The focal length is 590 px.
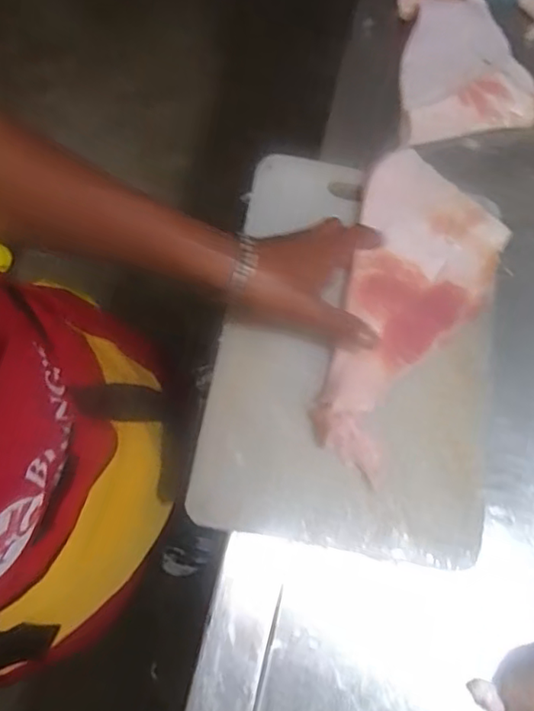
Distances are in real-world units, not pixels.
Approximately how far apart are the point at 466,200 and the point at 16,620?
51.8 cm

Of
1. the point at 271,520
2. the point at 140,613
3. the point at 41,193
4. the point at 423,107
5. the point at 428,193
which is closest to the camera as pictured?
the point at 41,193

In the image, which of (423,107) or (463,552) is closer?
(463,552)

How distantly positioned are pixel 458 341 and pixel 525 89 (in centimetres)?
30.1

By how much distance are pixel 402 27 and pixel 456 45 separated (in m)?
0.064

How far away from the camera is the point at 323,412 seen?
0.485 meters

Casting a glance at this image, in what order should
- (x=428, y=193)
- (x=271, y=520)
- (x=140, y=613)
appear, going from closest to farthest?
(x=271, y=520) < (x=428, y=193) < (x=140, y=613)

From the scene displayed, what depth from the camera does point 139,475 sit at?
557 mm

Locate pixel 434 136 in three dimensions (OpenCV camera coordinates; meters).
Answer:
(0.176, -0.231, 0.610)

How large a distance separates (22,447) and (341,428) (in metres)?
0.260

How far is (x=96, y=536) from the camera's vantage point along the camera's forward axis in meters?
0.530

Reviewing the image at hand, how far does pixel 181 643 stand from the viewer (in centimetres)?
120.2

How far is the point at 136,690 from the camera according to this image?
1168 mm

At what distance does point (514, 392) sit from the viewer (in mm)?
531

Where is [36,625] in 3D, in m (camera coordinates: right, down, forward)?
(-0.189, 0.220, 0.497)

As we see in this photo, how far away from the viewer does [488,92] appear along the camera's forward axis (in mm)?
596

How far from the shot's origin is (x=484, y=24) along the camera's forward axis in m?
0.638

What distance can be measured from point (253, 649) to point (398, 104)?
54.0 cm

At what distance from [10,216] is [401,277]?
0.321 metres

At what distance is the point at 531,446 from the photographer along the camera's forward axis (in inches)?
20.26

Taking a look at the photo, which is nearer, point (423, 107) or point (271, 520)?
point (271, 520)

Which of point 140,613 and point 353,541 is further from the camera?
point 140,613

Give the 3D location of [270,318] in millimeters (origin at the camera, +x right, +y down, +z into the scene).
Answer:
(3, -29, 460)
